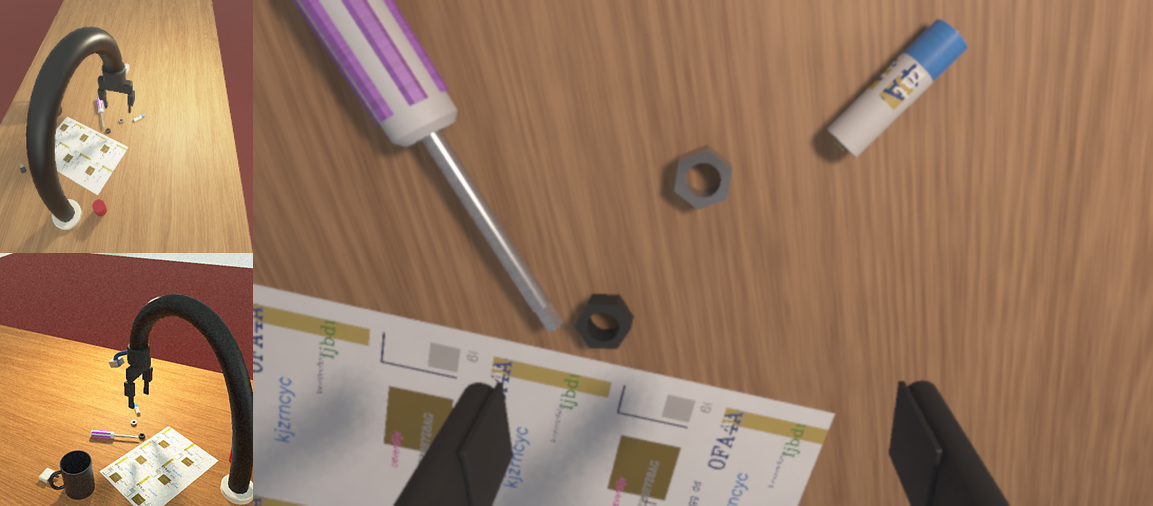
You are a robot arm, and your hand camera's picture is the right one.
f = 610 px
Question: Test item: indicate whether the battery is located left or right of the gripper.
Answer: right

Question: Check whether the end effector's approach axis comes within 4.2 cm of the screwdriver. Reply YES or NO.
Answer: NO

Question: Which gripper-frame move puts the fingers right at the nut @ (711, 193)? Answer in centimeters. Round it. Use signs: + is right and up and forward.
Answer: +0, +2, +11

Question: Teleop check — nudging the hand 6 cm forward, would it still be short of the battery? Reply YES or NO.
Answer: YES

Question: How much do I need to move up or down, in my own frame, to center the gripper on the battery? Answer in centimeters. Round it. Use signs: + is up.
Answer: +5

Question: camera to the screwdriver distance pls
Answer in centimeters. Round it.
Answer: 19

